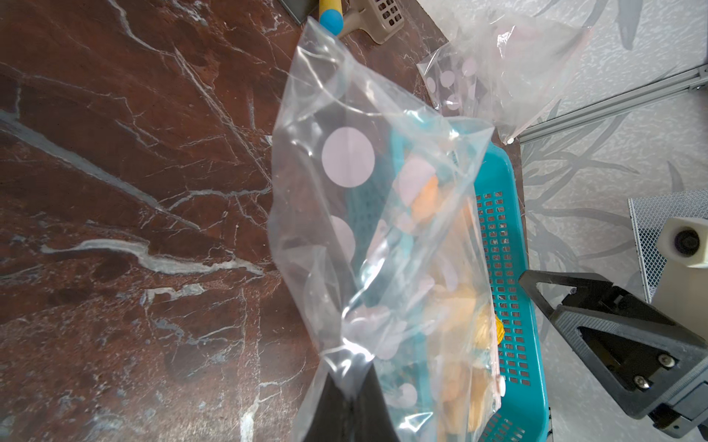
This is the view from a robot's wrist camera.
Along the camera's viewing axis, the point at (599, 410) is 0.573 m out.
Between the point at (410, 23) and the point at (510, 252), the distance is 0.388 m.
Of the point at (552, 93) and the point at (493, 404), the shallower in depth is the point at (493, 404).
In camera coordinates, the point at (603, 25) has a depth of 0.497 m.
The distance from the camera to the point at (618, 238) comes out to 0.609 m.
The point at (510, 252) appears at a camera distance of 0.350 m.
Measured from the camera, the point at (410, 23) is 0.426 m away.
